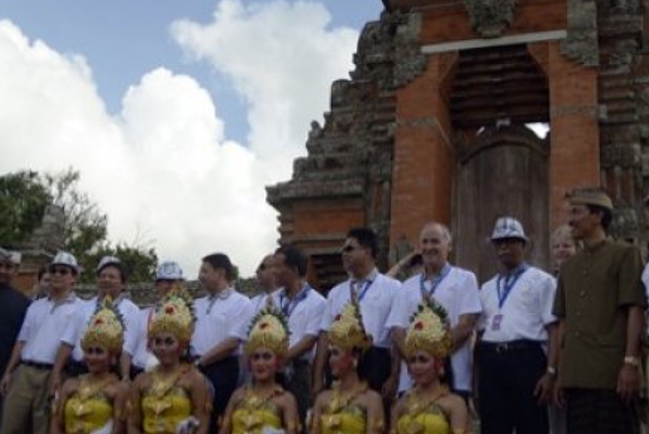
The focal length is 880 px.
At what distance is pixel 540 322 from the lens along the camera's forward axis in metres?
5.76

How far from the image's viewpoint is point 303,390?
22.4ft

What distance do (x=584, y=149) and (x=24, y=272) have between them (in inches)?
361

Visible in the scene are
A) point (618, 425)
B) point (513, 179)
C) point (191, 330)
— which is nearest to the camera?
point (618, 425)

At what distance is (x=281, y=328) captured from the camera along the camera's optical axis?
6.05 m

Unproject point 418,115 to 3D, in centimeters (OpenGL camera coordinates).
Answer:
(152, 164, -1418)

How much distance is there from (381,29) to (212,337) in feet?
32.6

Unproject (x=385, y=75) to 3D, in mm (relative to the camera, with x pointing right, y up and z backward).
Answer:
(1049, 2428, -14974)

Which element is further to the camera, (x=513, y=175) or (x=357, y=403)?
(x=513, y=175)

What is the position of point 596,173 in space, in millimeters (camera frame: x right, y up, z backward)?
(3992, 637, -12860)

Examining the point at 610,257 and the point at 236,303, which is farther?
the point at 236,303

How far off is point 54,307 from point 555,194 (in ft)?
26.7

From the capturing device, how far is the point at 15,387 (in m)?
7.08

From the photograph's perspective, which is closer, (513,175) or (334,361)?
(334,361)

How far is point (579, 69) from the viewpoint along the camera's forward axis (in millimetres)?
13381

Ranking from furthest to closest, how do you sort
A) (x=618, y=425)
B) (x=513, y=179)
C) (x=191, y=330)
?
(x=513, y=179) > (x=191, y=330) > (x=618, y=425)

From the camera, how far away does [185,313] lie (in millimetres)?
6421

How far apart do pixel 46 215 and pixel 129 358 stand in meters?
8.69

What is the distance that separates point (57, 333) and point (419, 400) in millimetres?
3214

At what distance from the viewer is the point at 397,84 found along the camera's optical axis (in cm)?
1447

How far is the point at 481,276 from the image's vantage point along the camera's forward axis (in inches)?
561

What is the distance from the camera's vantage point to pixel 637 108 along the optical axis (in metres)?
13.5

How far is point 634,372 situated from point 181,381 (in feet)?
10.0
